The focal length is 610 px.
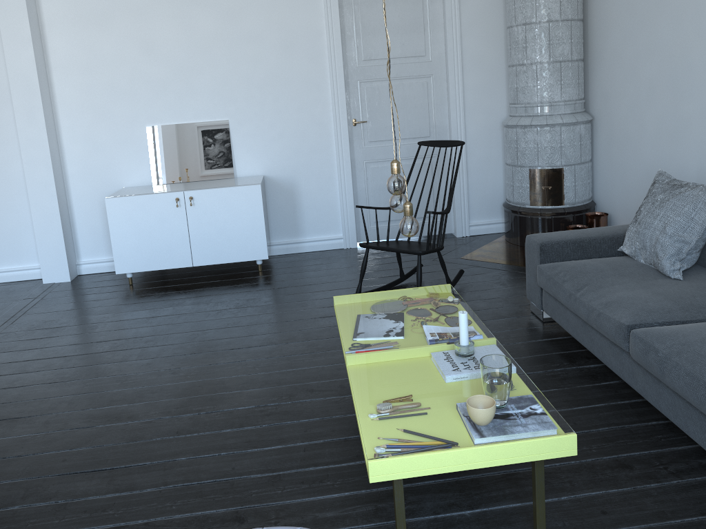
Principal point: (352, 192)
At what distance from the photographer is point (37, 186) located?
4.98 metres

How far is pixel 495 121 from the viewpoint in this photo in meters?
5.48

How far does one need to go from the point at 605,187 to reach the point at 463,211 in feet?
4.04

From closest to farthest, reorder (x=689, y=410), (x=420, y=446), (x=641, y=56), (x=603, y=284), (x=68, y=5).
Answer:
(x=689, y=410) → (x=603, y=284) → (x=641, y=56) → (x=68, y=5) → (x=420, y=446)

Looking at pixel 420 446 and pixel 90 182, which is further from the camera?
pixel 420 446

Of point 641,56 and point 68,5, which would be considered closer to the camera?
point 641,56

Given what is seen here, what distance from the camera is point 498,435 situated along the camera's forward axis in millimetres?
10261

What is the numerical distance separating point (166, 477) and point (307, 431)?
22.9 inches

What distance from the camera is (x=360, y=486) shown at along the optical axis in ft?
7.20

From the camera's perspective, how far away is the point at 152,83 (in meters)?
5.13

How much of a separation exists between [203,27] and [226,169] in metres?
1.20

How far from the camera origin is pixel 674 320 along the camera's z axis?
2531 mm

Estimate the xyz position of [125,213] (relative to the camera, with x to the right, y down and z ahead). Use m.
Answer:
(-1.78, 0.17, 4.73)

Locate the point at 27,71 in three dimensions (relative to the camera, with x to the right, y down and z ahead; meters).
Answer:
(-2.59, -0.96, 4.83)

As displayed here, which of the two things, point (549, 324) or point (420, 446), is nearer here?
point (549, 324)

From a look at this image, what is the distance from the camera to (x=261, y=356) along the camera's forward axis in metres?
3.35

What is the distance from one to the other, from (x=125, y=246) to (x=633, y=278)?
363cm

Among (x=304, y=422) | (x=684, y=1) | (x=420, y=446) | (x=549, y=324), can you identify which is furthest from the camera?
(x=420, y=446)

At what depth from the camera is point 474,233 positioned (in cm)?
561

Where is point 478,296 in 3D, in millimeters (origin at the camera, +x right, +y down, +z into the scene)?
(834, 692, 4025)

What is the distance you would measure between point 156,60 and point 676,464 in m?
4.57

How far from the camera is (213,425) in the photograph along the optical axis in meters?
2.68

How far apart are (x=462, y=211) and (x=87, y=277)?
11.0ft
